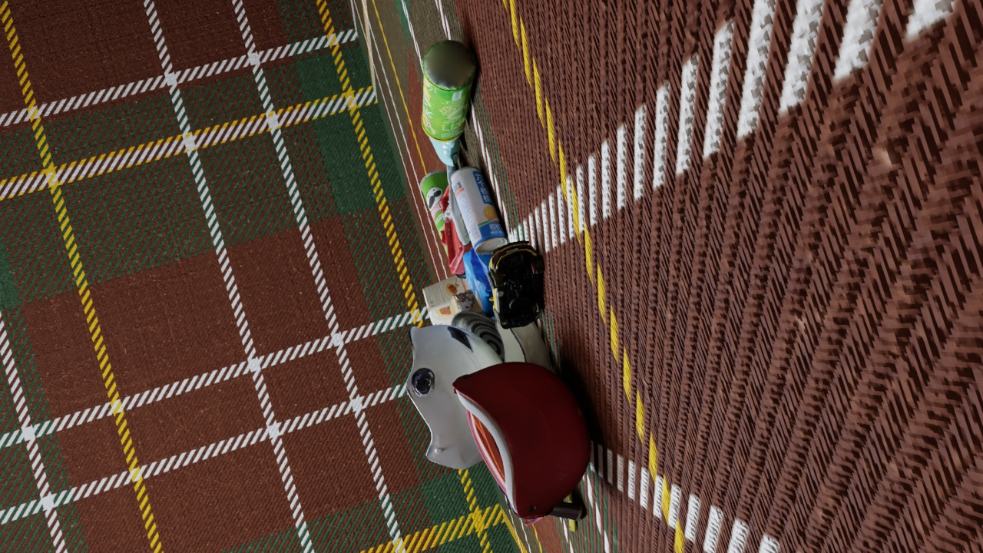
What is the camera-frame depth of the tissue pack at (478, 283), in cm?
122.3
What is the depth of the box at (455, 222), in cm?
128.2
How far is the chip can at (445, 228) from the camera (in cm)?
142.5
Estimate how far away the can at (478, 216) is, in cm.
110.8
